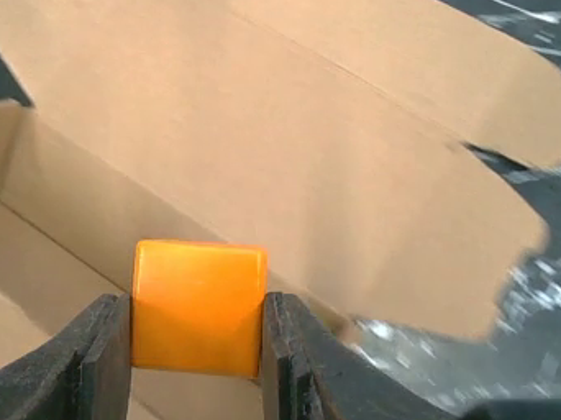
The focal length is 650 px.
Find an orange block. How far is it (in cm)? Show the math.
Pixel: (196, 307)
Opposite edges: (191, 371), (203, 242)
Span in the image = sqrt((203 - 191)**2 + (371 - 242)**2) = 130 px
Real span ~ 2.8 cm
Depth = focal length * real span / span in the image = 650 * 2.8 / 130 = 14.0 cm
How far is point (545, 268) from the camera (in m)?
0.27
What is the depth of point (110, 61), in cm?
30.6
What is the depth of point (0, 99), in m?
0.32
